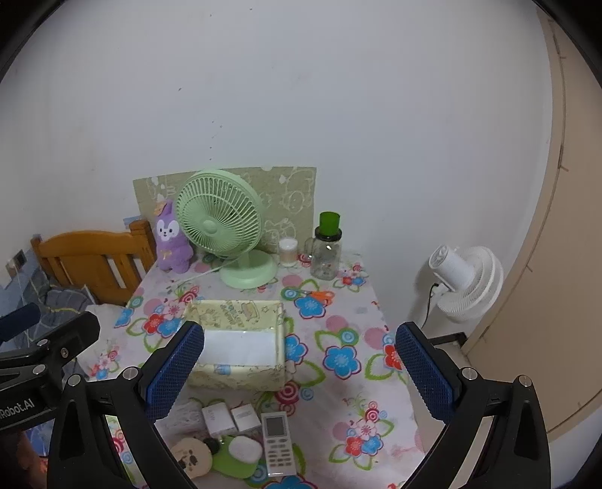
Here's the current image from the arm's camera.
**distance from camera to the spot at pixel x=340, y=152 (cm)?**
About 59.3 cm.

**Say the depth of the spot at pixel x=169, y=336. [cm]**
46.3 cm from the camera.

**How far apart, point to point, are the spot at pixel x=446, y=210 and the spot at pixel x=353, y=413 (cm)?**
roughly 71.7 cm

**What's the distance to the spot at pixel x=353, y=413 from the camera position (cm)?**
The depth is 34.1 cm.

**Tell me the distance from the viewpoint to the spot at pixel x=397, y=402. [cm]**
Around 34.9 cm.

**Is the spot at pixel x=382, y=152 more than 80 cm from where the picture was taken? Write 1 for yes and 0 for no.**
0

